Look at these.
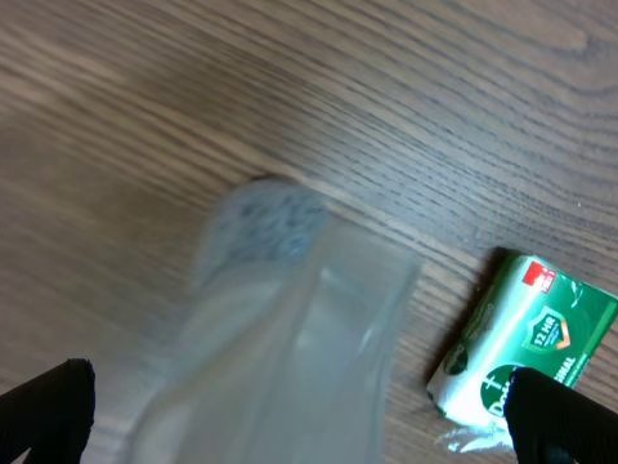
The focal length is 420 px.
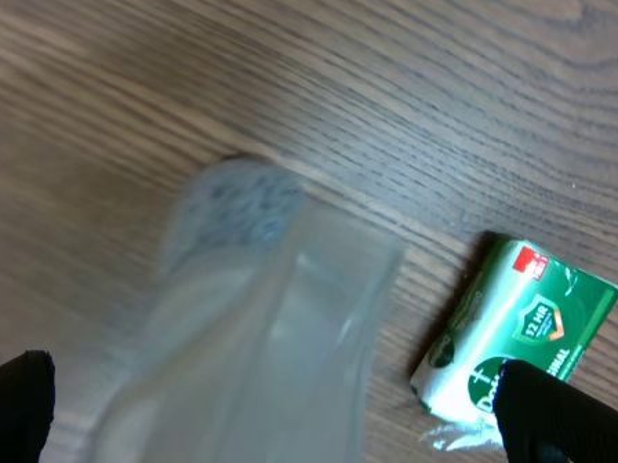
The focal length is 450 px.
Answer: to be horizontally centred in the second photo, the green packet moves left.
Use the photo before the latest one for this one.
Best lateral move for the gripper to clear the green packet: left.
